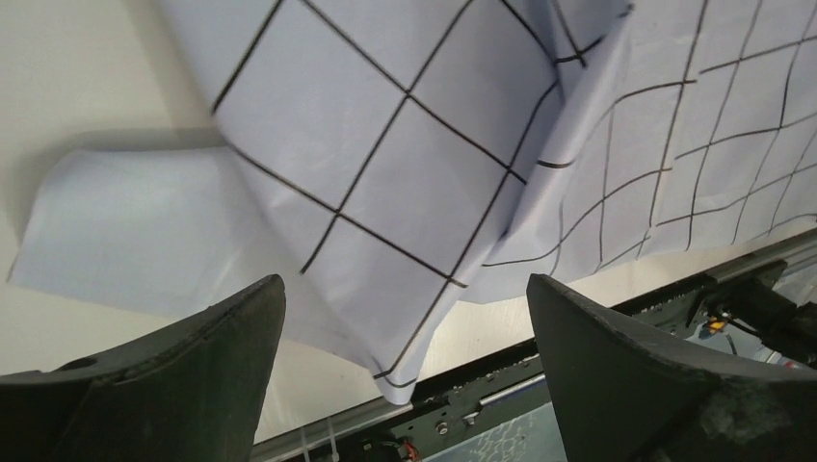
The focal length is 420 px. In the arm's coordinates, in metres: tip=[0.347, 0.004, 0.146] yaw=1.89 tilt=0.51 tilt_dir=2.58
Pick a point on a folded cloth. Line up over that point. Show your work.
Folded cloth: pixel (405, 144)
Where the gripper would land: (331, 169)
Offset right in the picture ≈ 0.049 m
Offset up in the picture ≈ 0.003 m
Picture right, in the arm's axes = (cos(yaw), sin(yaw)) = (cos(1.89), sin(1.89)) = (-0.314, 0.949)
Picture up, in the arm's axes = (-sin(yaw), cos(yaw)) = (-0.949, -0.314)
Move = offset right × picture right + offset up × picture up = 0.049 × (-0.314, 0.949) + 0.003 × (-0.949, -0.314) = (-0.018, 0.046) m
Target = tip + move = (0.347, 0.004) + (-0.018, 0.046) = (0.329, 0.050) m
Length of the move = √((-0.018)² + 0.046²) = 0.049 m
Lined up to begin with (within 0.02 m)? 0.049 ≥ 0.02, so no
